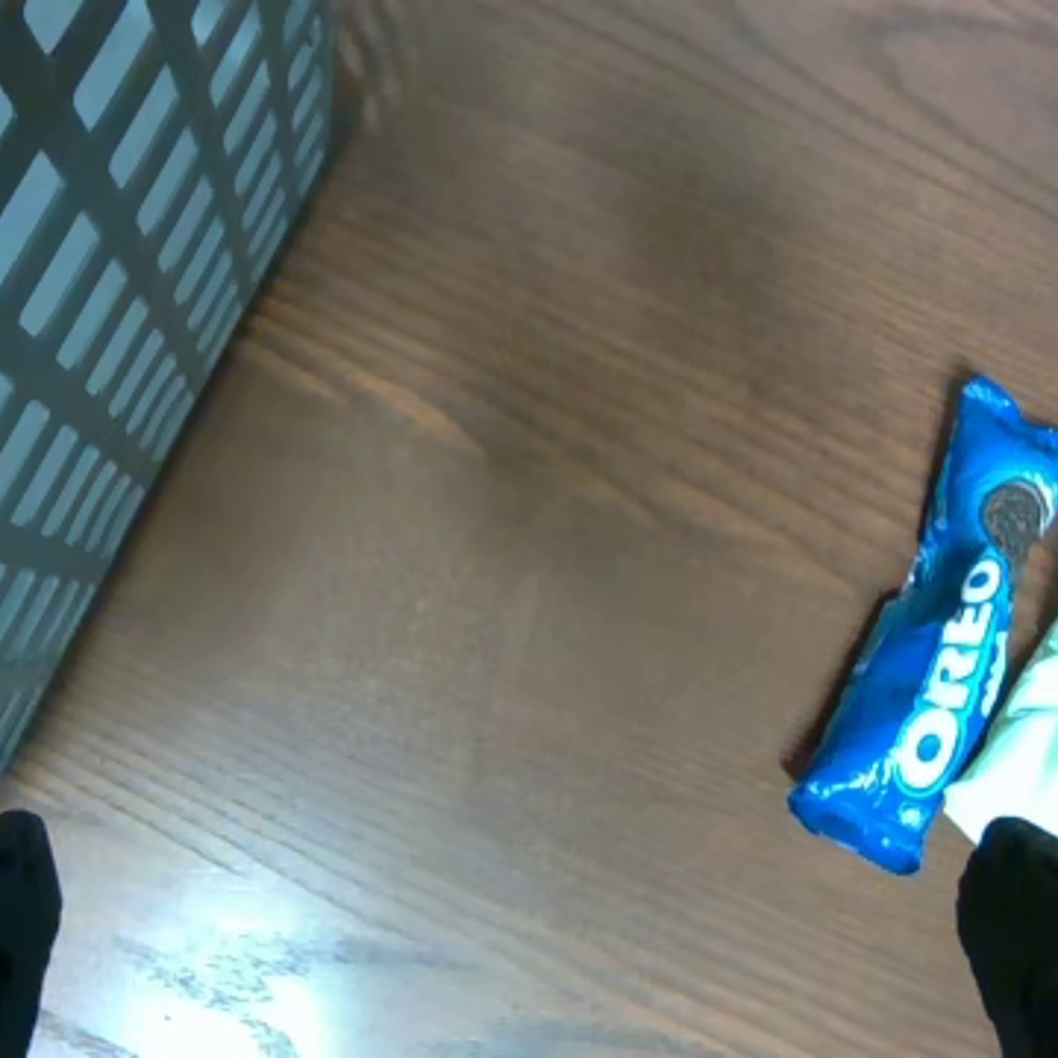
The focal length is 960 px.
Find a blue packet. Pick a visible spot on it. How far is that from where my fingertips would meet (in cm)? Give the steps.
Where the fingertips would meet: at (493, 868), depth ≈ 9.5 cm
Blue packet: at (918, 700), depth ≈ 34.1 cm
Forward = object depth - fingertip depth = 34.1 - 9.5 = 24.6 cm
Right of the fingertips ≈ 15.0 cm
Down from the fingertips ≈ 2.7 cm
Straight-line distance = √(forward² + right² + down²) = √(24.6² + 15.0² + 2.7²) = 28.9 cm
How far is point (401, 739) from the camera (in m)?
0.365
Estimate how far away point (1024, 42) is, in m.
0.435
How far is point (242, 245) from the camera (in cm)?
30.8
